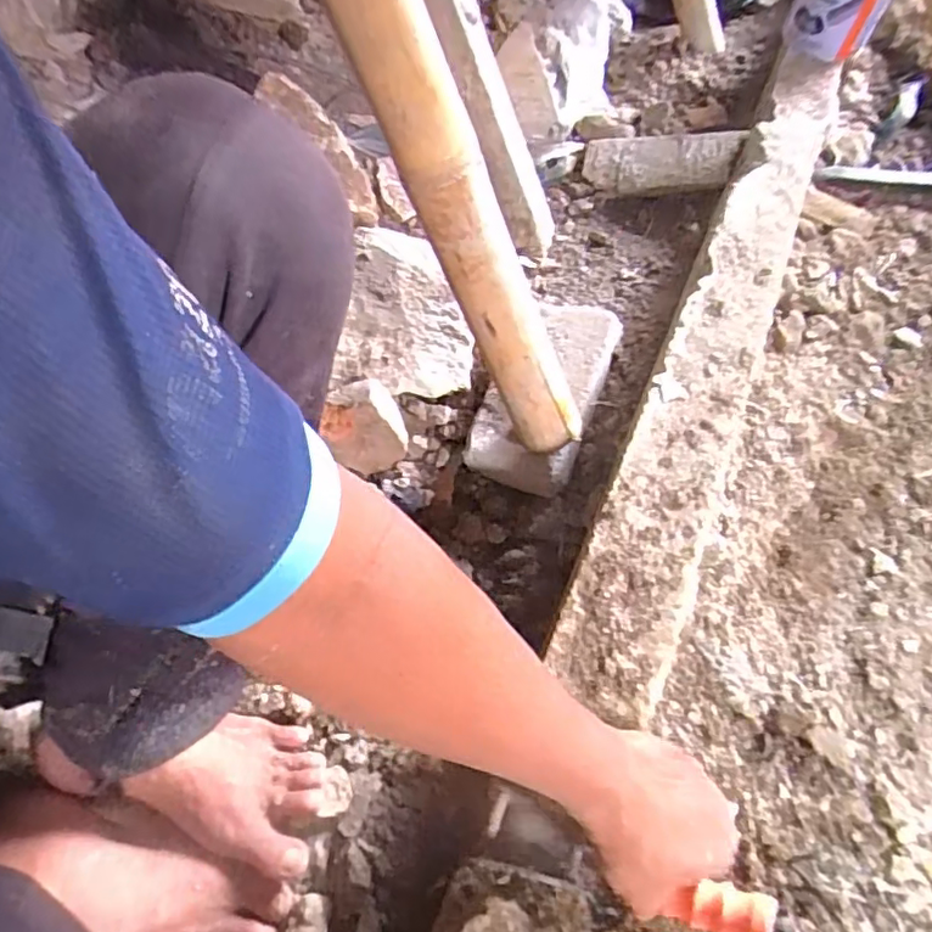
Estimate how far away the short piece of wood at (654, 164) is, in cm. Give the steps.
Edges: (581, 171), (736, 160)
Physical size: about 18.0 cm
Size in the image = sqrt((736 - 581)^2 + (171 - 160)^2) = 155 px
Focal length: about 690 px
Distance = focal length * physical size / size in the image = 690 * 18.0 / 155 = 80.1 cm
